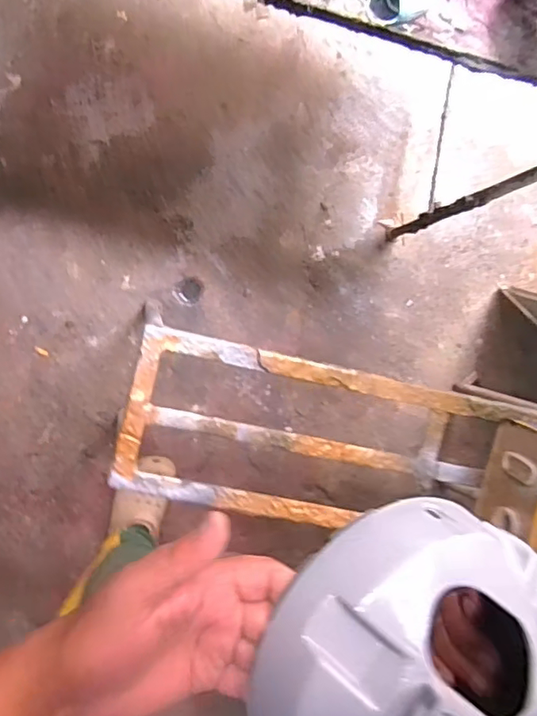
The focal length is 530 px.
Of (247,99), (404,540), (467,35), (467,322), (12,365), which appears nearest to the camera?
(404,540)

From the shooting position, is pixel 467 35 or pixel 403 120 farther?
pixel 403 120

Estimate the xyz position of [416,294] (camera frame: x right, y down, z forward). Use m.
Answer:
(0.364, -0.163, 1.367)

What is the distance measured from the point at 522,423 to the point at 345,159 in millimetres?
827

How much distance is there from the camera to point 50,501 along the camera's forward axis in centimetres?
114.8

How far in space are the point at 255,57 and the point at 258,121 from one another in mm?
154

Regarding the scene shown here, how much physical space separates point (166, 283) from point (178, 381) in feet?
0.752

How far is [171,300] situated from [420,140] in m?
0.745

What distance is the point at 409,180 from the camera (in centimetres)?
134.1

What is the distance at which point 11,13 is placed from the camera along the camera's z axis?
1090mm

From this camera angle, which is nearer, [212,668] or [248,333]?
[212,668]

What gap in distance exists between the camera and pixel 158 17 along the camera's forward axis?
1174 millimetres

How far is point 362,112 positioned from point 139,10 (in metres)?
0.584

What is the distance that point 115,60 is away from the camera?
1.146 meters

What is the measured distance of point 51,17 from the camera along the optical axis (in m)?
1.111

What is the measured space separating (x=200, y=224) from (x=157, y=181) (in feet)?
0.457

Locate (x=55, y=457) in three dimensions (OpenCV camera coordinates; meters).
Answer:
(-0.478, 0.220, 1.151)

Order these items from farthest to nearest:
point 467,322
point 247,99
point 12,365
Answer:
point 467,322
point 247,99
point 12,365

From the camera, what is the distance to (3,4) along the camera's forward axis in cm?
108.4

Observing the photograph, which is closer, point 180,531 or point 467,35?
point 467,35

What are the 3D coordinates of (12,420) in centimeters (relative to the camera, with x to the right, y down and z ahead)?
(-56.7, 13.8, 112.4)

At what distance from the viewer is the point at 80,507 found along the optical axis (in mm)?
1171

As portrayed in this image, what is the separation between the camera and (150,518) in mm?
1132
